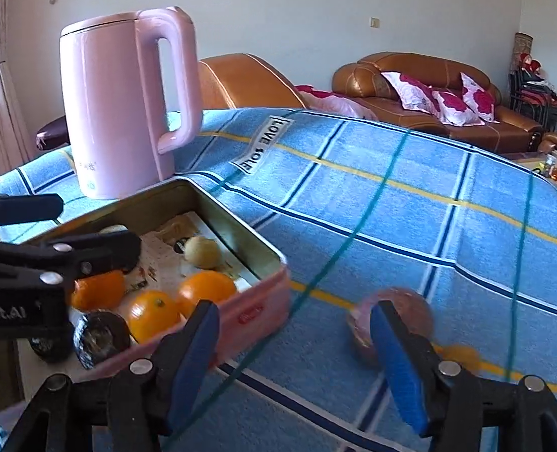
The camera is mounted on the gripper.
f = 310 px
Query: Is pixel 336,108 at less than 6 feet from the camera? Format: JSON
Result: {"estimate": true}
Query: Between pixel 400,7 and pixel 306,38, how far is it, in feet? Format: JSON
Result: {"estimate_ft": 3.3}
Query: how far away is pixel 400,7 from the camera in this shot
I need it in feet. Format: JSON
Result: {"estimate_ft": 6.9}
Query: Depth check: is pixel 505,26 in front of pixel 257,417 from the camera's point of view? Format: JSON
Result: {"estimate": false}
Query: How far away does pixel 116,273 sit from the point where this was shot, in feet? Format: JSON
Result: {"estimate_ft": 0.6}
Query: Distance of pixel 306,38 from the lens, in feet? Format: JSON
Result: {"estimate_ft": 6.8}
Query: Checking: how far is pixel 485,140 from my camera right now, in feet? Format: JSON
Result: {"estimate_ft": 6.4}
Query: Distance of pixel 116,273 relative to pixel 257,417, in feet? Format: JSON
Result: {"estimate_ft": 0.4}
